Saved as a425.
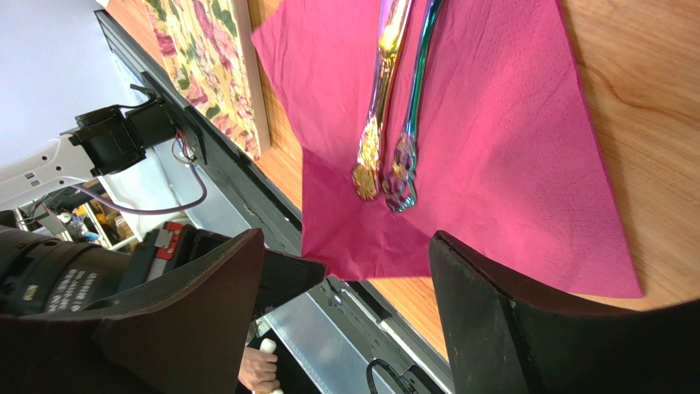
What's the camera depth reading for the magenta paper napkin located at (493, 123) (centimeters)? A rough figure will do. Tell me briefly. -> Estimated at 16 cm.
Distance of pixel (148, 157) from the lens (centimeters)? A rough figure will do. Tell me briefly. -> It's about 93 cm away.
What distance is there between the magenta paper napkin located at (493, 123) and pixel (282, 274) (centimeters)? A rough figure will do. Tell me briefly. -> Estimated: 15 cm.
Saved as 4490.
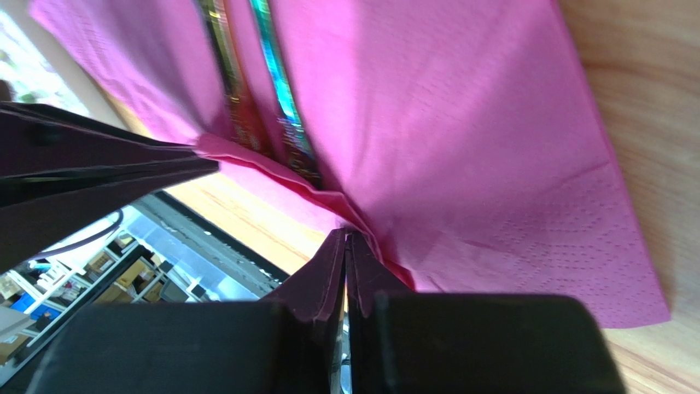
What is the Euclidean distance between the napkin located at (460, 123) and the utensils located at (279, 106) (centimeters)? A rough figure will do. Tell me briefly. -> Estimated: 6 cm.
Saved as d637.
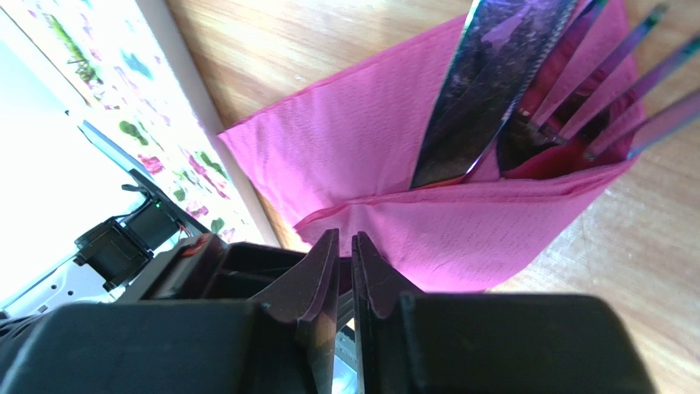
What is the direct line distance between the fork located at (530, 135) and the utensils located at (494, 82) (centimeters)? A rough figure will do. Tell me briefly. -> They're about 2 cm apart.
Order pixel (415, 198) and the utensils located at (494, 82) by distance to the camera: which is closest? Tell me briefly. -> The utensils located at (494, 82).
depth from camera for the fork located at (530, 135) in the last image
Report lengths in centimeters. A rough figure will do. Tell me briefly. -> 9 cm, roughly.
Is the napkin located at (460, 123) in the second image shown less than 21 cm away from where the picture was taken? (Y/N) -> Y
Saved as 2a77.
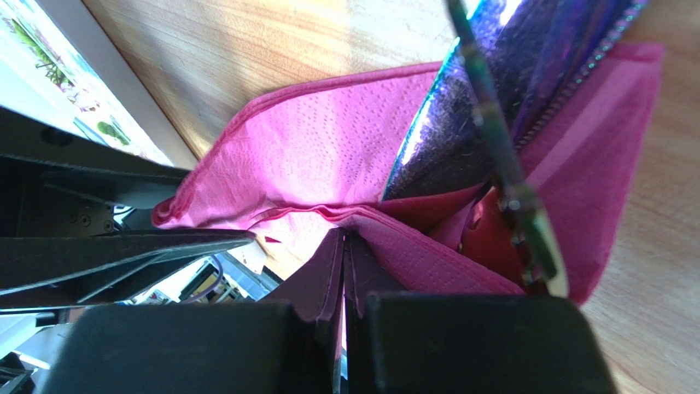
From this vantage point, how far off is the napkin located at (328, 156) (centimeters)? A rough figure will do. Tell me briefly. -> Its depth is about 11 cm.
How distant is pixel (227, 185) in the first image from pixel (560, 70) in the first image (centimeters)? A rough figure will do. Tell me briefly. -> I'd say 48 cm.
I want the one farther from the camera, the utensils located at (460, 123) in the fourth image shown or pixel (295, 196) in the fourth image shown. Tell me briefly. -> The farther one is pixel (295, 196) in the fourth image shown.
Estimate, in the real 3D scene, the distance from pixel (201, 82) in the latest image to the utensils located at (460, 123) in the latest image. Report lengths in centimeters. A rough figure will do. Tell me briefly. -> Roughly 11 cm.
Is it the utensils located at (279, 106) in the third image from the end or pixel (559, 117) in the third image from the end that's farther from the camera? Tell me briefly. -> The utensils located at (279, 106) in the third image from the end is further away.
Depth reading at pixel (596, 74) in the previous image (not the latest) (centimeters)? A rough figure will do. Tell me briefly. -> The camera is 8 cm from pixel (596, 74) in the previous image (not the latest).
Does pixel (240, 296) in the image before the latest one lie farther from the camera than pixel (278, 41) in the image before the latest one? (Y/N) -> Y
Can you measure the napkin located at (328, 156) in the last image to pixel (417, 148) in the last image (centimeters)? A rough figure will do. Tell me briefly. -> I get 4 cm.
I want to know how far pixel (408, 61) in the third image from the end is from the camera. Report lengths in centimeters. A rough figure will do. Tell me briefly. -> Roughly 8 cm.
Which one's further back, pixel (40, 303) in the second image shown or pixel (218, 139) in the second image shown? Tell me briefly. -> It would be pixel (40, 303) in the second image shown.
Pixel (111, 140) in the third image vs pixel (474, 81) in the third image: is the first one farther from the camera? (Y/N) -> Y
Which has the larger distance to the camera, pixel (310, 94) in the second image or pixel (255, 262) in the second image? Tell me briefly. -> The more distant is pixel (255, 262) in the second image.
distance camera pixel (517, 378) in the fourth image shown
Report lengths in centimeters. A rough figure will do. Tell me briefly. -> Looks like 3 cm.
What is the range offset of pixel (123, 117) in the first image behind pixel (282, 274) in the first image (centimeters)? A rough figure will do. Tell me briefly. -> Pixel (123, 117) in the first image sits 30 cm further back.
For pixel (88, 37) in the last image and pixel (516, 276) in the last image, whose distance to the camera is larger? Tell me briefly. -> That's pixel (88, 37) in the last image.
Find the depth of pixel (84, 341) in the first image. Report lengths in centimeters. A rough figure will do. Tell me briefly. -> Pixel (84, 341) in the first image sits about 5 cm away.
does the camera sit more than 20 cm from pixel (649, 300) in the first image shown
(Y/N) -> N
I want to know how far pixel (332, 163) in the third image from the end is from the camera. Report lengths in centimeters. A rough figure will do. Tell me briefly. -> Roughly 13 cm from the viewpoint.
